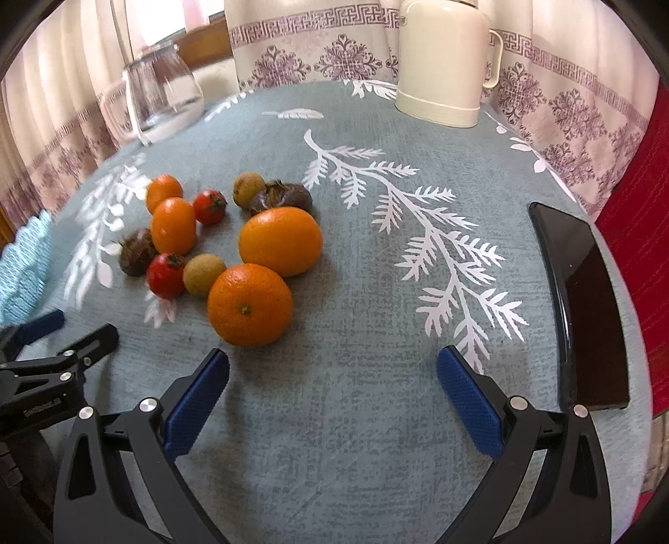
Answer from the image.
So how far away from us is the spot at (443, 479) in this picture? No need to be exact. 7 cm
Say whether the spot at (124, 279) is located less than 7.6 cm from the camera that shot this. nope
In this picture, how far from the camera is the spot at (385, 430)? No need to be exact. 9 cm
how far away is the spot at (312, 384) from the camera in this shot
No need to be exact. 11 cm
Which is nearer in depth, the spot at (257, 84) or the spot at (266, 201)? the spot at (266, 201)
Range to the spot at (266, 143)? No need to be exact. 25 cm
